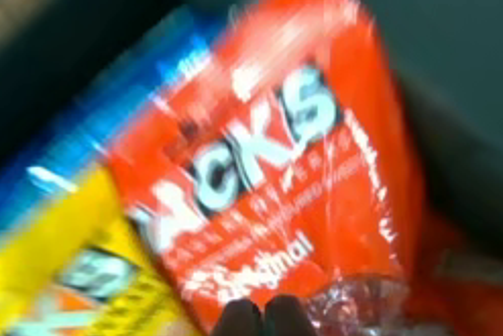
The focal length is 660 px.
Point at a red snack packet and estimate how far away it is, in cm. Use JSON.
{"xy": [265, 170], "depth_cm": 18.0}
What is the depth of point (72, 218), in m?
0.188
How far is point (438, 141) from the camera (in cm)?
17.8
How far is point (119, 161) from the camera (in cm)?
19.3
